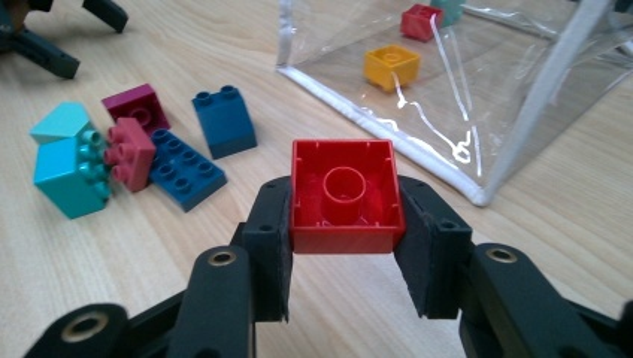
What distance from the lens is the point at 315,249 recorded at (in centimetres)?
9.4

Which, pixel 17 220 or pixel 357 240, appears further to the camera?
pixel 17 220

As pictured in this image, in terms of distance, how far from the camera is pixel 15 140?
0.23 m

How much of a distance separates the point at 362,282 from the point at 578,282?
105mm

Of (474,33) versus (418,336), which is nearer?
(418,336)

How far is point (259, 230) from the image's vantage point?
71mm

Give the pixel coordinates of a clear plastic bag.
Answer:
(476,90)

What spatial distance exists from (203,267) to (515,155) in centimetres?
16.6

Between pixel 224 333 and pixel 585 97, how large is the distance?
12.72 inches

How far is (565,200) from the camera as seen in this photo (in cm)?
18.9

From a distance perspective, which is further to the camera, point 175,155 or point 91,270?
point 175,155

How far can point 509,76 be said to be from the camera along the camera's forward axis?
27.9 cm

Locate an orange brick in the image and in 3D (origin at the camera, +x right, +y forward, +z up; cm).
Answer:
[390, 64], at (5.7, 24.9, 8.8)

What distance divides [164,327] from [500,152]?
17.3cm

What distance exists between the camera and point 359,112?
0.24m

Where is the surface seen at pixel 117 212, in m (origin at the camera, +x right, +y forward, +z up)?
(-0.115, 0.187, -0.019)

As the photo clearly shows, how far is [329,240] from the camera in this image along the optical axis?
90 millimetres

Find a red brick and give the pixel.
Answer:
(344, 196)

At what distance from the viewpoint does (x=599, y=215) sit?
18.2 cm

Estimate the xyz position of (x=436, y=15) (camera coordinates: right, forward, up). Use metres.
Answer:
(0.117, 0.314, 0.159)
